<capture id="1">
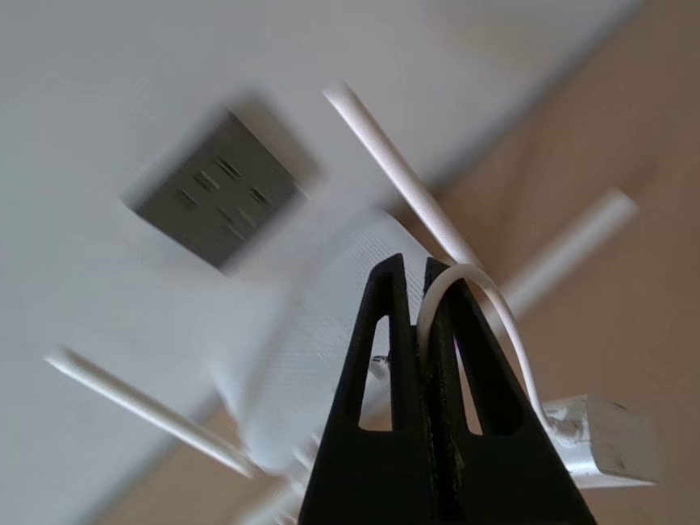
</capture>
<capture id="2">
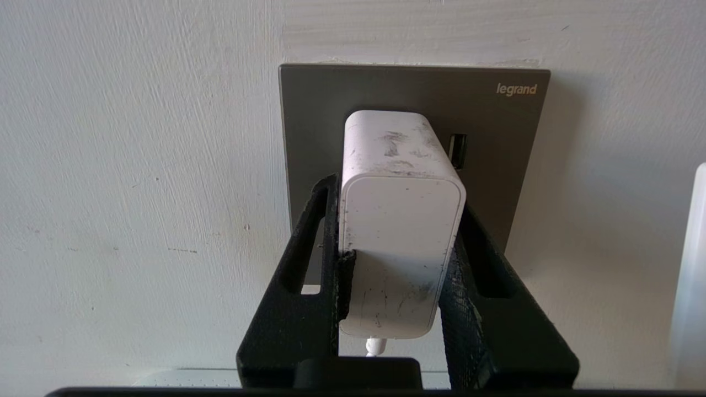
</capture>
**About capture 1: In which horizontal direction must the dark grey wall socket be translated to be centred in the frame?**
Right

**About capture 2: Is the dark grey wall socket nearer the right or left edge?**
Right

